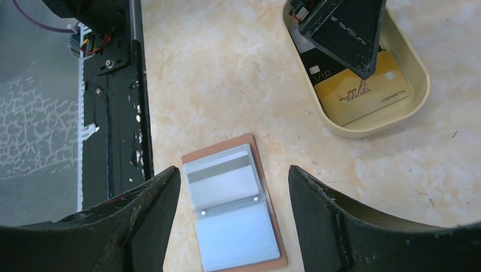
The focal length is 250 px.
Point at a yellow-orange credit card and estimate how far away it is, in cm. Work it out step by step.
Location: (353, 96)
Endpoints: (325, 109), (400, 70)
Span in the image = √((400 − 325)² + (109 − 70)²) = 85 px
True span ≈ 8.9 cm
Depth = focal length × true span ÷ span in the image = 250 × 8.9 ÷ 85 = 26.2 cm
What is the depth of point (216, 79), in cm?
35.0
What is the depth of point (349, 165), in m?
0.271
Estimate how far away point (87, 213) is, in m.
0.078
